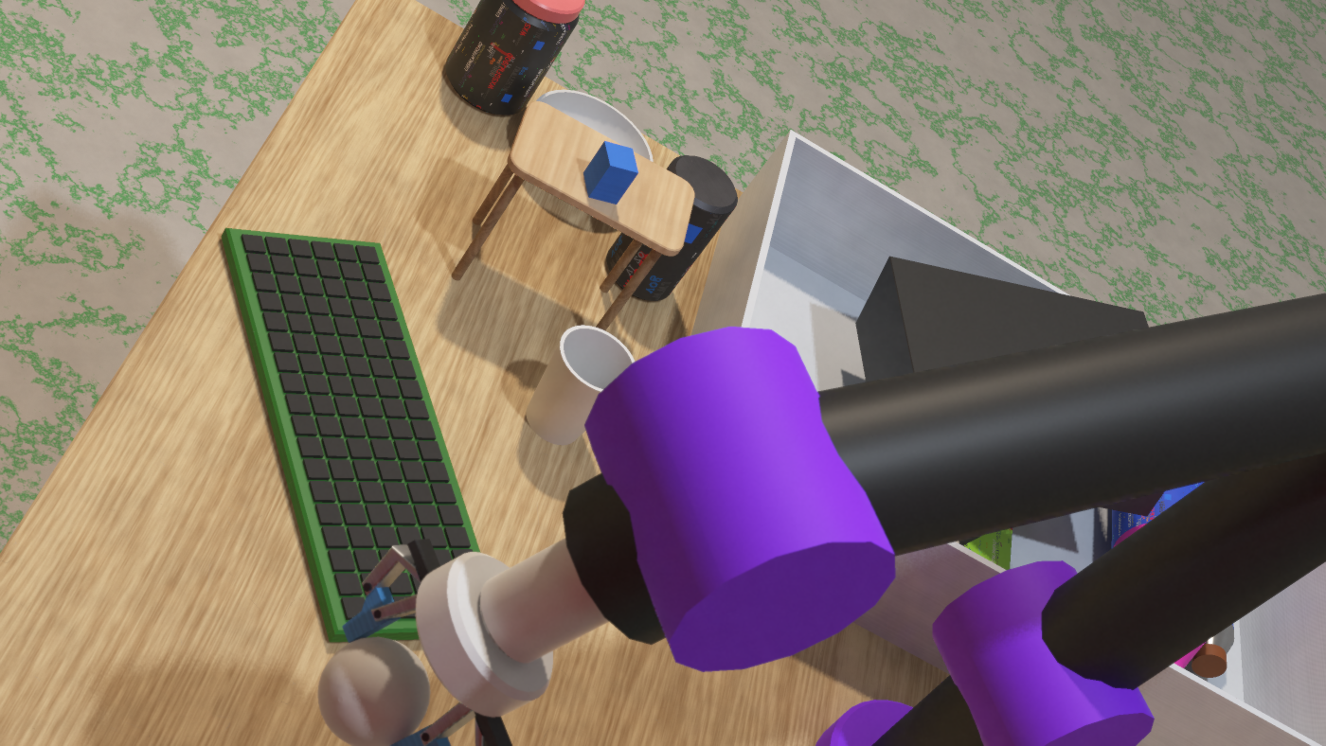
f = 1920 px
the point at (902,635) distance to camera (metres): 1.54
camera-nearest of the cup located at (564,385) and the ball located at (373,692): ball
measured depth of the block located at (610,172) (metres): 1.48
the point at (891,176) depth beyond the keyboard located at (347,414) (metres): 2.16
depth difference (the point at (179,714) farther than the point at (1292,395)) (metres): 0.20
